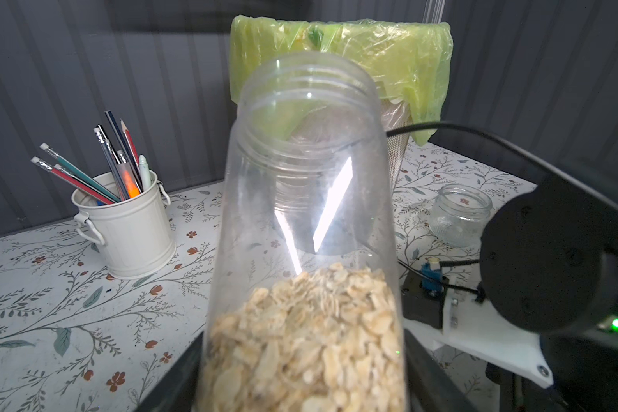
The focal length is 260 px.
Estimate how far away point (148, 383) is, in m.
0.26
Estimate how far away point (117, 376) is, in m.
0.26
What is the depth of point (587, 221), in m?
0.09
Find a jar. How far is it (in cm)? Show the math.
Pixel: (463, 206)
Edges: (448, 243), (470, 186)
Size in pixels = √((470 - 448)² + (243 - 186)²) = 61 px
True size ≈ 9.8 cm
Distance from the camera = focal length · true size / size in pixels = 260 · 9.8 / 61 = 41.8 cm
